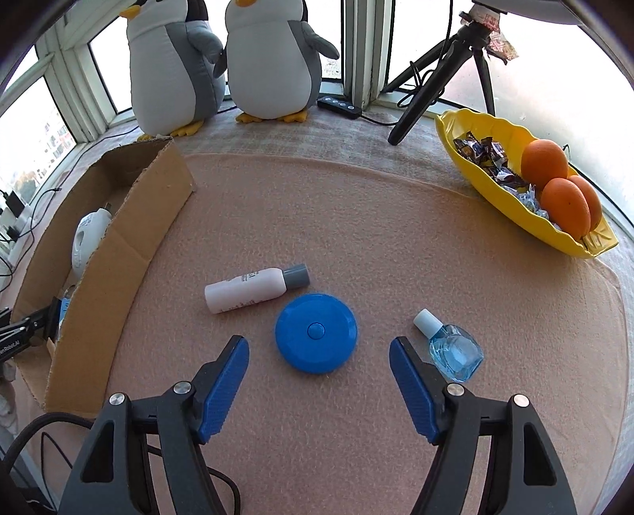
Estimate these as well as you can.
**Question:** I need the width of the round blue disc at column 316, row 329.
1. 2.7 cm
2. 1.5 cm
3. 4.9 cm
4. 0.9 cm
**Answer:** 3. 4.9 cm

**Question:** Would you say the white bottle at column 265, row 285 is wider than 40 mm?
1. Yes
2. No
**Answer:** 2. No

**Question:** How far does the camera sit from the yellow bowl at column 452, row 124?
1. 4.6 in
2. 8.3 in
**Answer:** 2. 8.3 in

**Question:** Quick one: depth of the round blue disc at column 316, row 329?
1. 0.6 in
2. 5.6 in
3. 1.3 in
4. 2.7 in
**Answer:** 2. 5.6 in

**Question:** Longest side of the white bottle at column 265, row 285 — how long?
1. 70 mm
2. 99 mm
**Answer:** 1. 70 mm

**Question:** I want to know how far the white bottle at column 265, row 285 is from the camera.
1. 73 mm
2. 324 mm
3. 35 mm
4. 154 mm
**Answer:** 4. 154 mm

